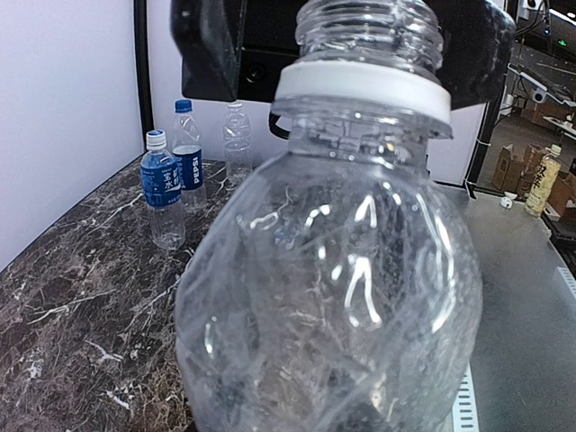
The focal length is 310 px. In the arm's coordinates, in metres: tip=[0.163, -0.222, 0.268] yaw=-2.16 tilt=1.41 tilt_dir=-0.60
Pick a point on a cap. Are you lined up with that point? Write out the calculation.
Cap: pixel (155, 137)
Going straight down, the gripper lands: below the picture
Gap right in the picture ≈ -0.187 m
Gap up in the picture ≈ 0.373 m
Picture right, in the arm's axes = (cos(yaw), sin(yaw)) = (cos(-2.16), sin(-2.16)) = (-0.556, -0.831)
Picture up, in the arm's axes = (-sin(yaw), cos(yaw)) = (0.831, -0.556)
Move = gap right · picture right + gap up · picture up = -0.187 · (-0.556, -0.831) + 0.373 · (0.831, -0.556) = (0.414, -0.052) m
Target = tip + move = (0.163, -0.222) + (0.414, -0.052) = (0.577, -0.274) m
Length of the move = √(0.414² + (-0.052)²) = 0.417 m
Lined up (within 0.02 m)? 0.417 ≥ 0.02, so no
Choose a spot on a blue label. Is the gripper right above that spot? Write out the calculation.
Blue label: pixel (160, 182)
Going straight down, the gripper lands: below the picture
Gap right in the picture ≈ -0.181 m
Gap up in the picture ≈ 0.359 m
Picture right, in the arm's axes = (cos(yaw), sin(yaw)) = (cos(-2.16), sin(-2.16)) = (-0.556, -0.831)
Picture up, in the arm's axes = (-sin(yaw), cos(yaw)) = (0.831, -0.556)
Move = gap right · picture right + gap up · picture up = -0.181 · (-0.556, -0.831) + 0.359 · (0.831, -0.556) = (0.399, -0.049) m
Target = tip + move = (0.163, -0.222) + (0.399, -0.049) = (0.562, -0.271) m
Length of the move = √(0.399² + (-0.049)²) = 0.402 m
Lined up (within 0.02 m)? 0.402 ≥ 0.02, so no
